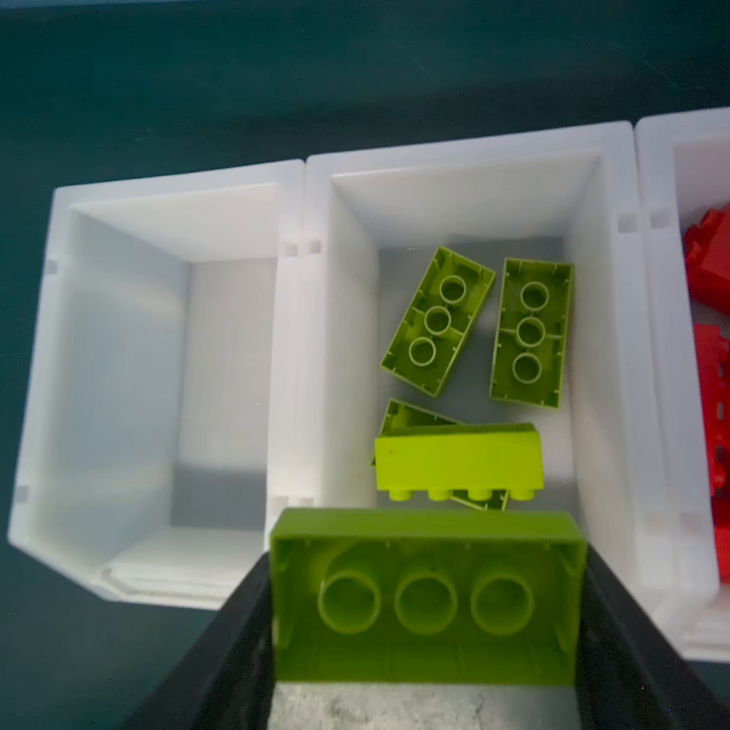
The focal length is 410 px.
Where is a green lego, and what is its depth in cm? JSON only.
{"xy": [537, 282], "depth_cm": 18.8}
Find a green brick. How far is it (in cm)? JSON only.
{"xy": [407, 594], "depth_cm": 7.9}
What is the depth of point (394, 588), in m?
0.079
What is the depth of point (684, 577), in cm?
12.1
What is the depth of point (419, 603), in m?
0.080
